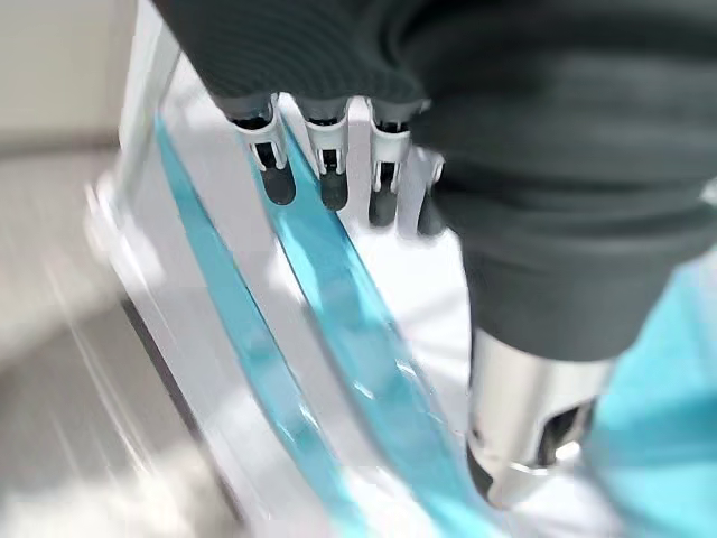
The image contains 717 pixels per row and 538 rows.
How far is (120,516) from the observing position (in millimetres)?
477

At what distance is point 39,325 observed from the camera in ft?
1.549

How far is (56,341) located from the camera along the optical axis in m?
0.480

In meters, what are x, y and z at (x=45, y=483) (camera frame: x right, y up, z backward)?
(-0.393, -0.241, -0.438)

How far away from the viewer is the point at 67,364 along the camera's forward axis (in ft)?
1.581

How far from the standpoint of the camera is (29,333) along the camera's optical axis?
46.4 cm

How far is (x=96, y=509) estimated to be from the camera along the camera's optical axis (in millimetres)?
464

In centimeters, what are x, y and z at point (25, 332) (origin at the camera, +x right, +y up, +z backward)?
(-43.8, -5.1, -46.1)

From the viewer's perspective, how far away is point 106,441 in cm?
48.8

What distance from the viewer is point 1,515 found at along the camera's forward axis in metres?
0.406

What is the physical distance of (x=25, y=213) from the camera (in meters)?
0.499
